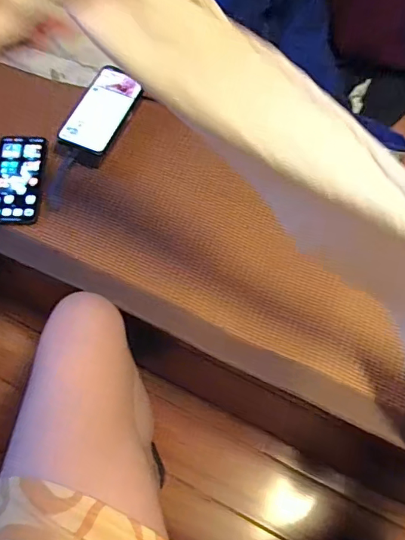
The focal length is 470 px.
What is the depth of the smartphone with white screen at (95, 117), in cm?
72.3
